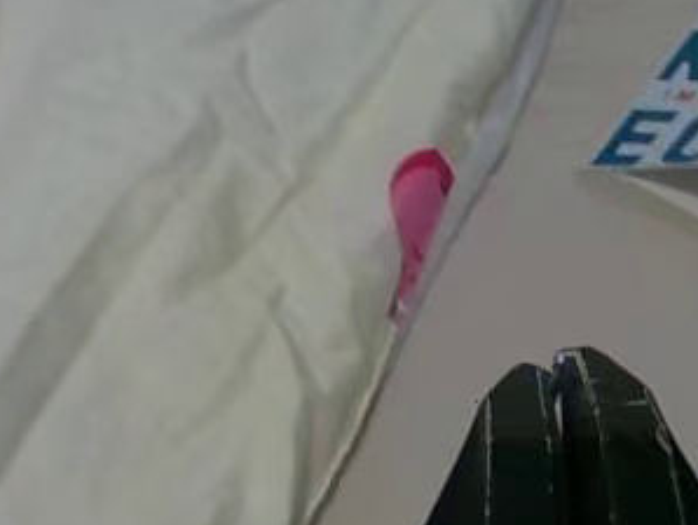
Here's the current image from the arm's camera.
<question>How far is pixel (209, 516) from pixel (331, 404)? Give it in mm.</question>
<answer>55 mm</answer>
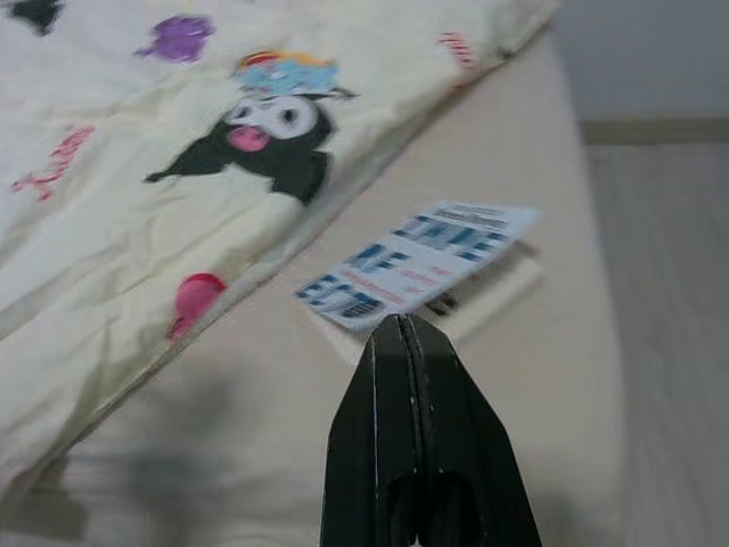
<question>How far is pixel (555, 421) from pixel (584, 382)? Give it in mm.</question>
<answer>45 mm</answer>
